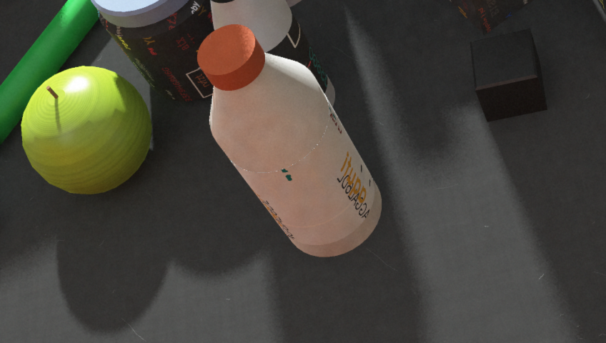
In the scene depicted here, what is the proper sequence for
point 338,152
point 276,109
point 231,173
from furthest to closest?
point 231,173
point 338,152
point 276,109

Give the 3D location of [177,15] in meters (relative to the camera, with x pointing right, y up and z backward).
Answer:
(-0.076, 0.095, -0.671)

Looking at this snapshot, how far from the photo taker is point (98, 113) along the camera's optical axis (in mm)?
668

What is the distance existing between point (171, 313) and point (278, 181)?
0.436 feet

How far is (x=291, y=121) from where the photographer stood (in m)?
0.544

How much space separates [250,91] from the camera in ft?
1.749

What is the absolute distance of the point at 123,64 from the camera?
2.555 feet

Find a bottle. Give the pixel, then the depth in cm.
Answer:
(288, 143), 54.7 cm

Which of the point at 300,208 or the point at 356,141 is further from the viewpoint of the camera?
the point at 356,141

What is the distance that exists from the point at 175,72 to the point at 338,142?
0.167 meters

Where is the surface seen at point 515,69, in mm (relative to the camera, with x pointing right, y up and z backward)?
(119, 57, -617)

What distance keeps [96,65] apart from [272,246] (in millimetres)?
221

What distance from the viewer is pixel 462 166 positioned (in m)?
0.638

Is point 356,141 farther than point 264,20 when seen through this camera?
Yes

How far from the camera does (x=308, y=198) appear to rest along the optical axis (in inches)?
23.01

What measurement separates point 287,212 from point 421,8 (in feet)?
0.624

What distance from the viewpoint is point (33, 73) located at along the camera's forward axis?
30.49 inches

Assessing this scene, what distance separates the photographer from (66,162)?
670mm
